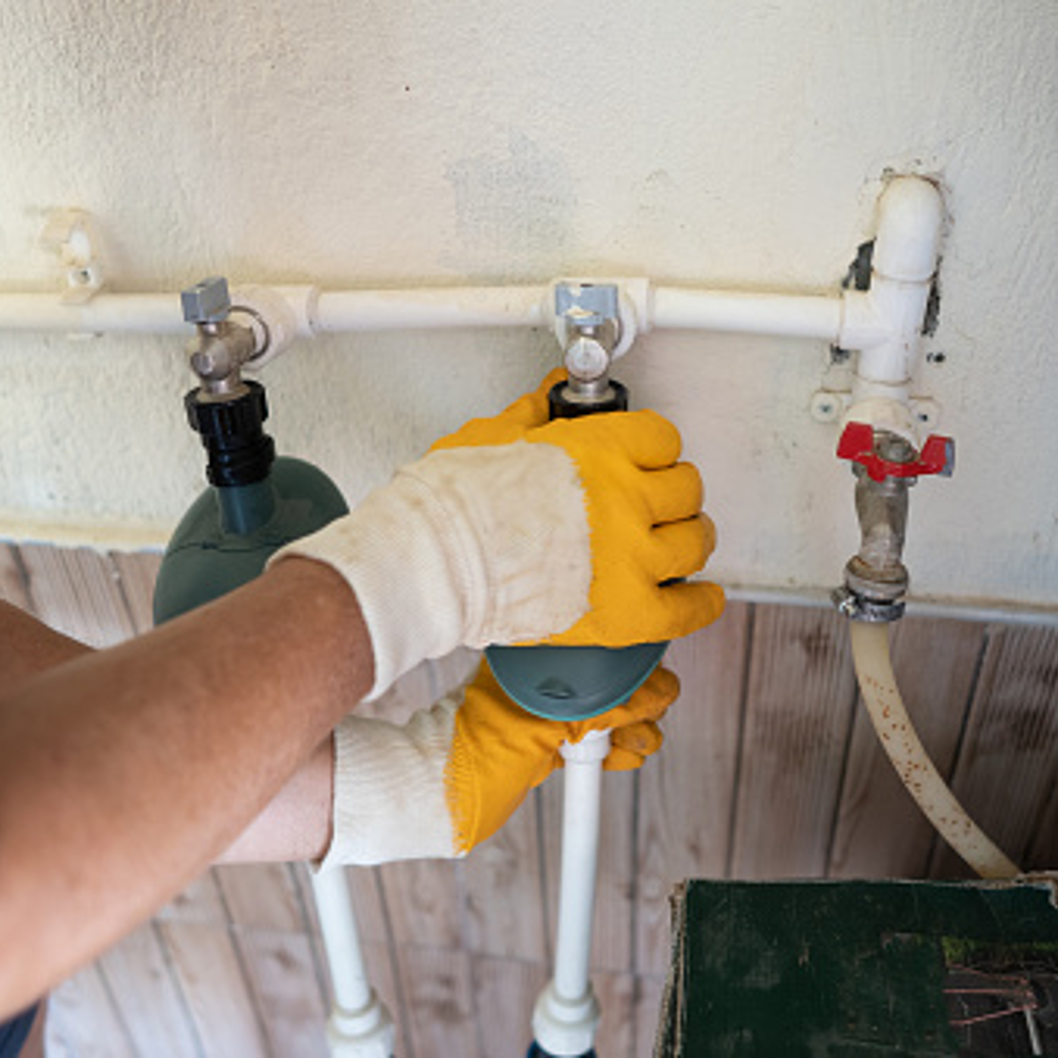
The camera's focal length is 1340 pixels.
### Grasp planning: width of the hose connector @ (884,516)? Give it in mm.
To grasp the hose connector @ (884,516), the gripper must open about 27 millimeters.

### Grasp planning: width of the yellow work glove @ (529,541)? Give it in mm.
To grasp the yellow work glove @ (529,541), the gripper must open about 106 millimeters.

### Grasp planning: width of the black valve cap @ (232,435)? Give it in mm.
To grasp the black valve cap @ (232,435), the gripper must open about 41 millimeters.

